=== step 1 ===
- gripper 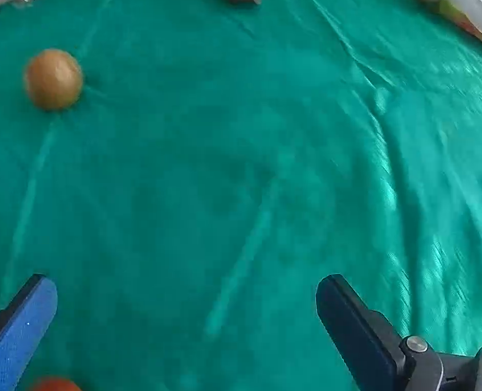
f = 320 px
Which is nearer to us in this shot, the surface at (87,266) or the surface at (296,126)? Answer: The surface at (87,266).
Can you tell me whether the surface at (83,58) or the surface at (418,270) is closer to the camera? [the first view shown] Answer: The surface at (418,270).
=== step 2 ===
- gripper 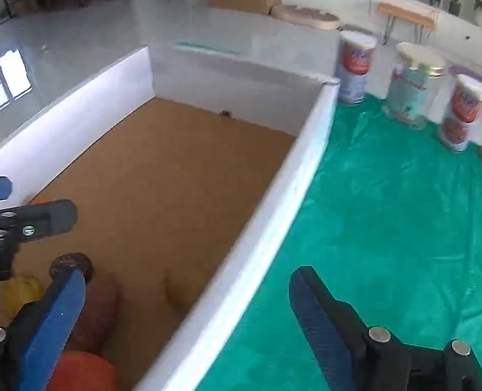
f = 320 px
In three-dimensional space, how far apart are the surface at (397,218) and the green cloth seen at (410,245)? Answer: 0.039 metres.
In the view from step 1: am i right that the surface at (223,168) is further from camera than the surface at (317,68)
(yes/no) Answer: No.
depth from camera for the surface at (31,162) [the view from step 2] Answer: 0.328 metres.
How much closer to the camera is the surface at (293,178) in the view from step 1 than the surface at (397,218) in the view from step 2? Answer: 0.171 metres.
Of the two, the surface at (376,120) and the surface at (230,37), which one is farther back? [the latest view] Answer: The surface at (230,37).
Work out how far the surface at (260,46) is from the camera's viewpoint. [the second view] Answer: 2.040 metres.
